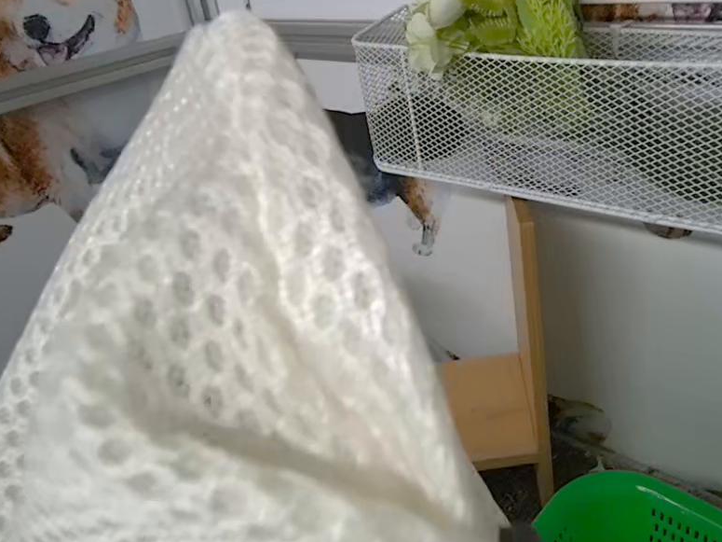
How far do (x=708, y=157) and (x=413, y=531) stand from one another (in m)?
0.36

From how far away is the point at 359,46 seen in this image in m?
0.52

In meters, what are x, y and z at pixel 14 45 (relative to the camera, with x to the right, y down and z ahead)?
(-0.357, -0.229, 0.737)

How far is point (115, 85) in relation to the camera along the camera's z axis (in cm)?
81.3

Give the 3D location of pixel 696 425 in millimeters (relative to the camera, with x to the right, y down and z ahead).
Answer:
(343, 149, 601)

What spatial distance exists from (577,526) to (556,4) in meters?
0.39

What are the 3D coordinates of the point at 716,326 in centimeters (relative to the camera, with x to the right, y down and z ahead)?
(33.1, 5.0, 53.6)

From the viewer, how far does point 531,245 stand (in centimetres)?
49.5

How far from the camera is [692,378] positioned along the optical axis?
0.58m

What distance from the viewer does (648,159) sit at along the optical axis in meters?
0.38

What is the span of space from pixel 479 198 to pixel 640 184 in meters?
0.29

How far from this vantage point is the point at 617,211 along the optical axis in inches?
16.12

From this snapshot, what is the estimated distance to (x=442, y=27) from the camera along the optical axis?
1.345 ft

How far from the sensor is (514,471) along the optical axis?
67.3 cm

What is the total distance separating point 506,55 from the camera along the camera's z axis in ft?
1.33
